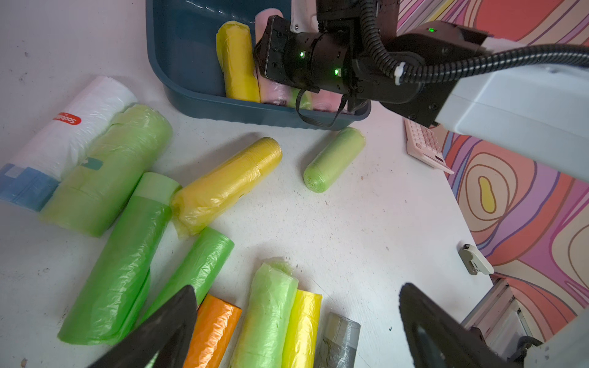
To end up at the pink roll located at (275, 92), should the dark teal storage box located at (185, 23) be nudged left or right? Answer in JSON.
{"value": "right"}
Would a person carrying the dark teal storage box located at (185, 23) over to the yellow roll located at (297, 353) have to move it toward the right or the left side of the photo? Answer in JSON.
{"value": "right"}
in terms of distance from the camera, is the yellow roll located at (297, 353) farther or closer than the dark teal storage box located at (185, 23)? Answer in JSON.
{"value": "closer"}
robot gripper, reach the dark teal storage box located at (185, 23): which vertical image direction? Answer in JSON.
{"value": "up"}
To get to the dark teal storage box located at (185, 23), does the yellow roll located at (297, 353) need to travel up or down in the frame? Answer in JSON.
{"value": "up"}
